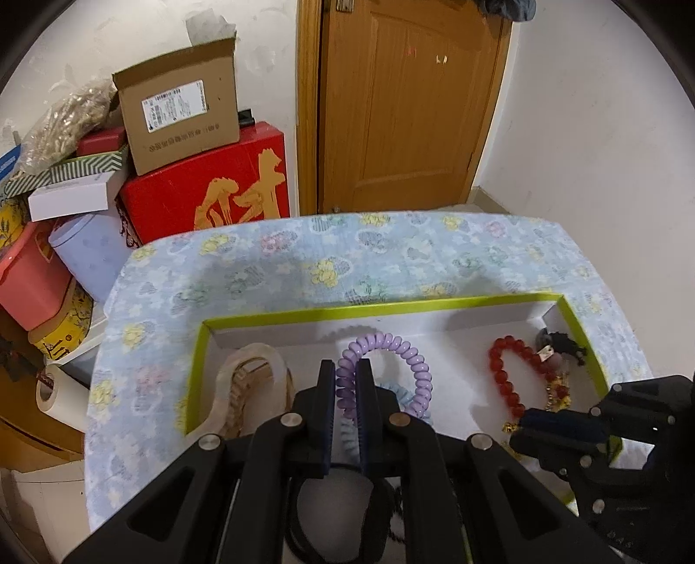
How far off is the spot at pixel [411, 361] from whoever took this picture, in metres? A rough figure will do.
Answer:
0.13
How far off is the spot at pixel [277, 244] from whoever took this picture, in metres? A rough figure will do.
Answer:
0.23
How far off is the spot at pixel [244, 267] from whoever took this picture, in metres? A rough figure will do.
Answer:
0.22
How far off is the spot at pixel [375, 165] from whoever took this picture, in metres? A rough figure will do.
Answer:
0.85
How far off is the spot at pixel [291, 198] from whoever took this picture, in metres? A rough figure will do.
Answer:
0.84
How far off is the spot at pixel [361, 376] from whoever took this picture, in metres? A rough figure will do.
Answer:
0.11
